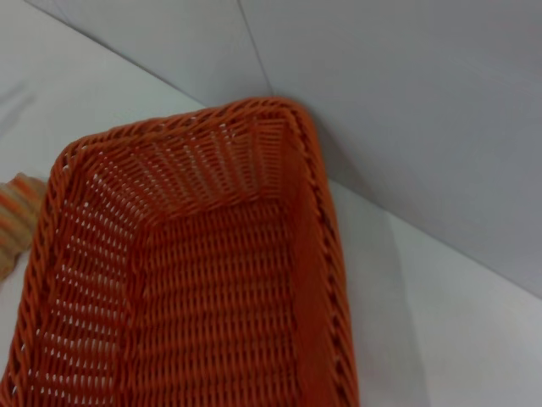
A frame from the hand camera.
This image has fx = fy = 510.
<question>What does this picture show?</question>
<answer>An empty orange-red woven basket sits on a white surface beside a pale wall, with a ridged tan and orange object partly visible at the left edge.</answer>
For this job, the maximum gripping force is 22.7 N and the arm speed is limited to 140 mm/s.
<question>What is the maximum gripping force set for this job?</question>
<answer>22.7 N</answer>
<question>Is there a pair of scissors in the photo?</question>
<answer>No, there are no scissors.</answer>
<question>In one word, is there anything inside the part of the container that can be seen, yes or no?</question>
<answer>No</answer>
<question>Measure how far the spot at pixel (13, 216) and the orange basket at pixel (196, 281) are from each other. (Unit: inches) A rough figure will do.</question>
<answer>I get 7 in.</answer>
